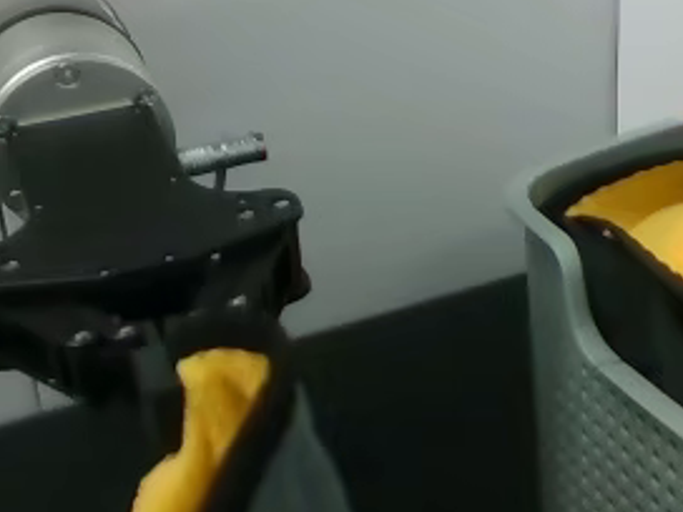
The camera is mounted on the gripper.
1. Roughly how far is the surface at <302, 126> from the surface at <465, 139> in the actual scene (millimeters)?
Approximately 110 mm
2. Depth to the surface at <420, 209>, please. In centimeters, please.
Approximately 94.6 cm
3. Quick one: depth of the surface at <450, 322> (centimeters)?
Approximately 94.6 cm
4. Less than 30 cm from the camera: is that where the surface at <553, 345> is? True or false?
False
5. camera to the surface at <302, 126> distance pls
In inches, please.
Approximately 35.1 in
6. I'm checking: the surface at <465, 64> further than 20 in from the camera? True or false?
True
